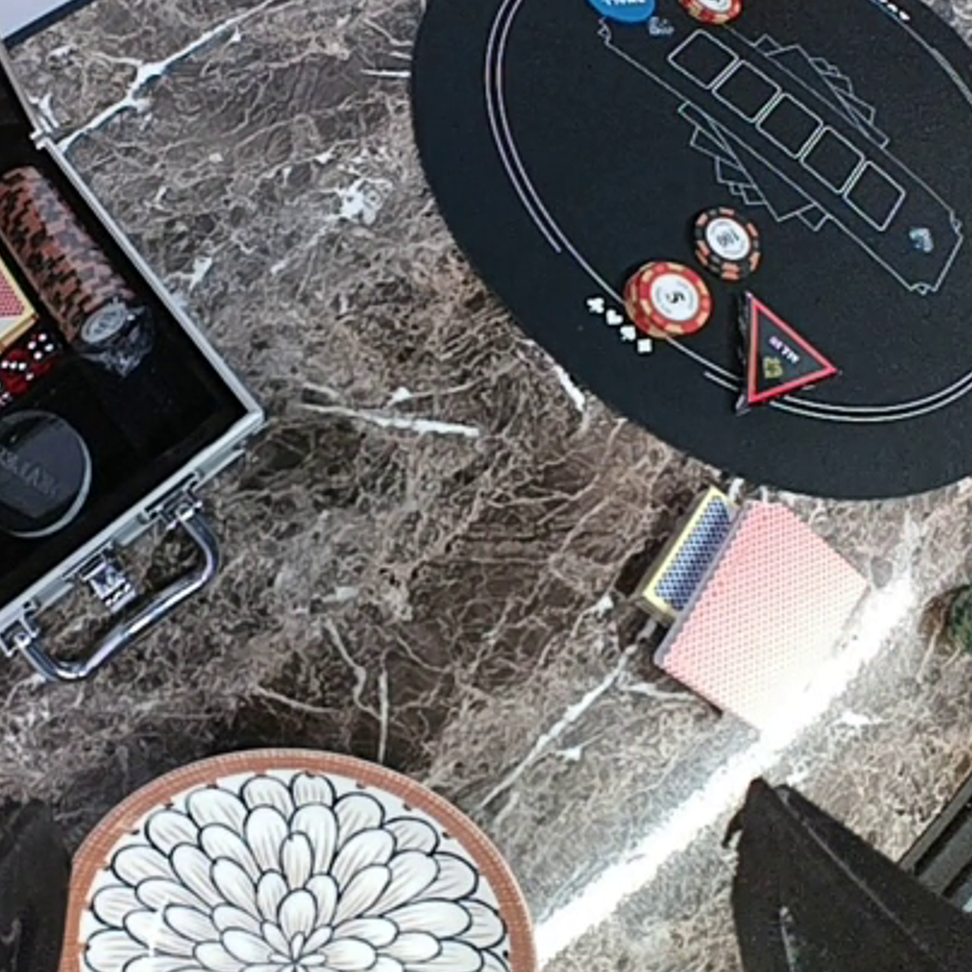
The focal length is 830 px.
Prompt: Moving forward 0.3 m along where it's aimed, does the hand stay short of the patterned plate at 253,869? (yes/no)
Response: No

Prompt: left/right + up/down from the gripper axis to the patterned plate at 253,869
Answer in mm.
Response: left by 58 / down by 222

